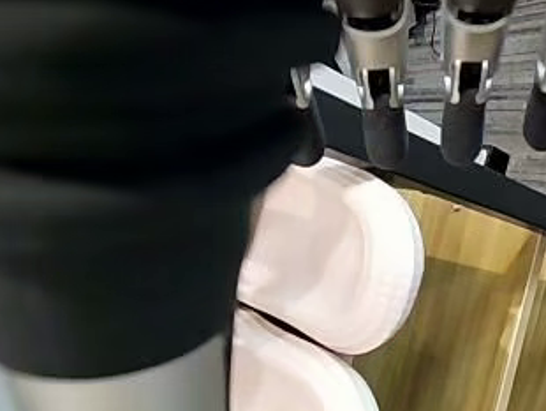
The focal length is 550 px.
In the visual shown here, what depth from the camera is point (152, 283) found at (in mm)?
52

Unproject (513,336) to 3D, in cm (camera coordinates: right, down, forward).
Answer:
(18.2, 9.8, 38.7)

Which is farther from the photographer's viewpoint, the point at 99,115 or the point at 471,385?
the point at 471,385

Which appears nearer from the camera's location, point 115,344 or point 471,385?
point 115,344

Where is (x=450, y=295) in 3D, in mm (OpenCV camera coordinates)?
(145, 73, 429)

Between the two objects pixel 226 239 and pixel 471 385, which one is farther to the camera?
pixel 471 385

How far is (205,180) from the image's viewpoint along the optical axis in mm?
52

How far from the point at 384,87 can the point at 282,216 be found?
0.561 ft

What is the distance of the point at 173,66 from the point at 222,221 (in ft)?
0.049

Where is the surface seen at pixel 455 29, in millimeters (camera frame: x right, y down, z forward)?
(46, -44, 138)

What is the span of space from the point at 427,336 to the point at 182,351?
1.356ft

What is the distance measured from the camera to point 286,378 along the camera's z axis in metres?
0.279

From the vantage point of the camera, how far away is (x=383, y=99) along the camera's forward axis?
15.9cm

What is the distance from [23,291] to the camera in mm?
51

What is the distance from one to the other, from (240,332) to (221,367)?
0.269 metres

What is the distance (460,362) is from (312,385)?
0.670 ft

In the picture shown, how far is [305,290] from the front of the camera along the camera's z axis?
286 mm

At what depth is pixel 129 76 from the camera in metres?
0.047

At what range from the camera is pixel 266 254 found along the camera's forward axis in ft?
1.064

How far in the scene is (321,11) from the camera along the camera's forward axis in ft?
0.210
